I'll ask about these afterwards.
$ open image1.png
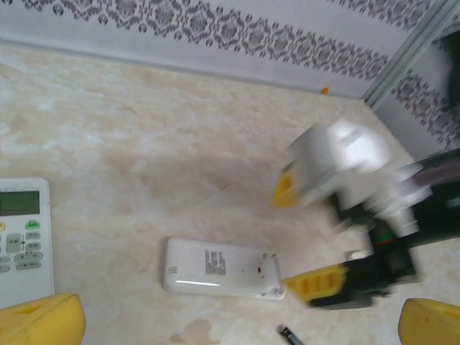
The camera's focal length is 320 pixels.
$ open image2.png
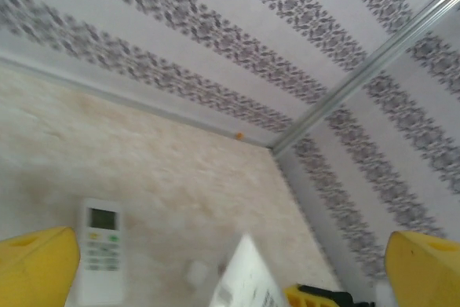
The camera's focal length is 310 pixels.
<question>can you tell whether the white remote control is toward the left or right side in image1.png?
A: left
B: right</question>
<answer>A</answer>
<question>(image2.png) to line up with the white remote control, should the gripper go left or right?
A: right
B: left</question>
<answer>B</answer>
